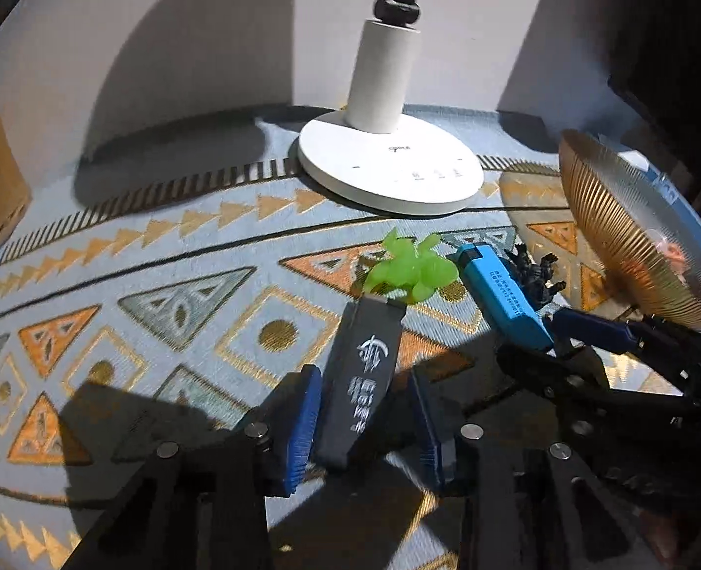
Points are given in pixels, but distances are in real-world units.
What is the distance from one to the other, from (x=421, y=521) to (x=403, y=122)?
11.96 inches

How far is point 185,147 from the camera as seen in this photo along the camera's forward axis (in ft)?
0.734

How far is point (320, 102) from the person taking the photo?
0.273 metres

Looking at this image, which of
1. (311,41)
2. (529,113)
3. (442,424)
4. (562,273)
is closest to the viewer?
(442,424)

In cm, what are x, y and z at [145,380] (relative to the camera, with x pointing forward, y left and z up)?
(11.3, 9.7, -4.4)

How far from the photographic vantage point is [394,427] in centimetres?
11.8

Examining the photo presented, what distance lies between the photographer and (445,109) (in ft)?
1.026

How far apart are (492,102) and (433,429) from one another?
16.04 inches

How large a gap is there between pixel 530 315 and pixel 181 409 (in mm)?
183

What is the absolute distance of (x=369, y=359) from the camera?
4.86 inches

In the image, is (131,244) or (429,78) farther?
(429,78)

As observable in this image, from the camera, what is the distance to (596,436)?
61 millimetres

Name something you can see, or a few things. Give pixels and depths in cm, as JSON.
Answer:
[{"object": "green toy", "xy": [410, 273], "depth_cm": 15.0}, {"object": "patterned cloth", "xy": [120, 283], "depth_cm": 14.1}]

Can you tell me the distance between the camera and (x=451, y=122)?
311mm

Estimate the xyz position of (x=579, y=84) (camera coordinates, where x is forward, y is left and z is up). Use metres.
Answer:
(0.295, -0.359, 0.326)

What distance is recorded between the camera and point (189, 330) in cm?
13.2

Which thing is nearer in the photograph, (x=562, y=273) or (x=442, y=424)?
(x=442, y=424)
